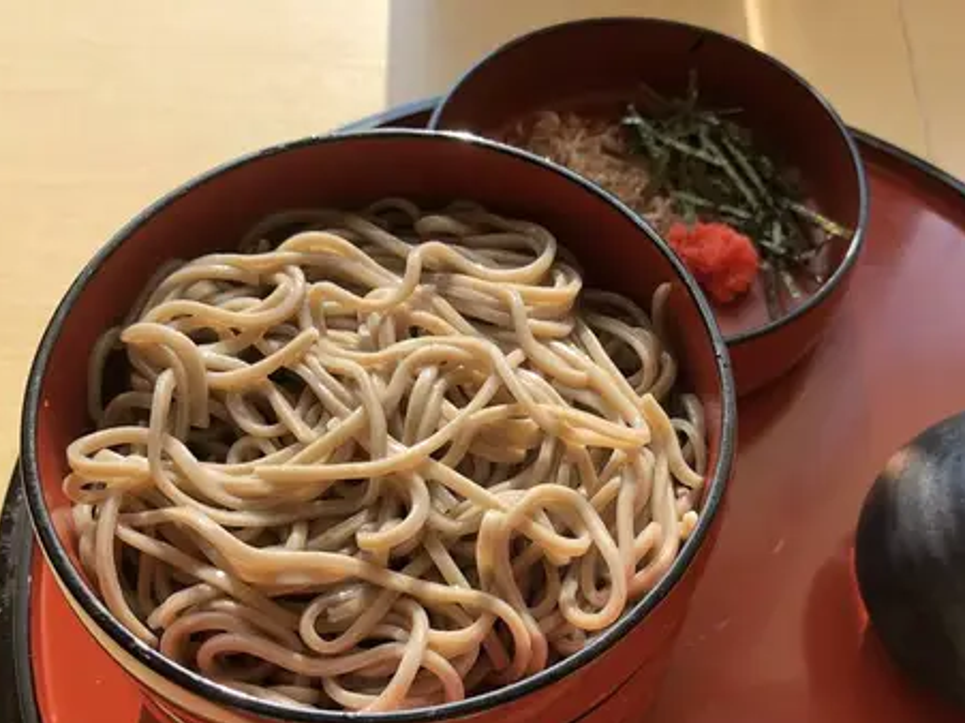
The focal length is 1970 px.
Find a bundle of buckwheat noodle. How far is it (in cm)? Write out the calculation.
Location: (379, 456)
Edge pixels: (65, 488), (700, 431)
Apparent span = sqrt((700 - 65)**2 + (488 - 431)**2) = 638 px
Real span ~ 12.5 cm
Distance = focal length * real span / apparent span = 1970 * 12.5 / 638 = 38.6 cm
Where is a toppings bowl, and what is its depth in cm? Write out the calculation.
Location: (692, 163)
Edge pixels: (525, 35), (846, 279)
Apparent span = sqrt((846 - 525)**2 + (279 - 35)**2) = 403 px
Real span ~ 10.5 cm
Distance = focal length * real span / apparent span = 1970 * 10.5 / 403 = 51.3 cm
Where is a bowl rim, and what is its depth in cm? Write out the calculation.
Location: (309, 713)
Edge pixels: (26, 488), (732, 437)
Apparent span = sqrt((732 - 26)**2 + (488 - 437)**2) = 708 px
Real span ~ 12.5 cm
Distance = focal length * real span / apparent span = 1970 * 12.5 / 708 = 34.8 cm
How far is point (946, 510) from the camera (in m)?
0.405
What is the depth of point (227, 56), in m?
0.564
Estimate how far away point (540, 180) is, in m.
0.417
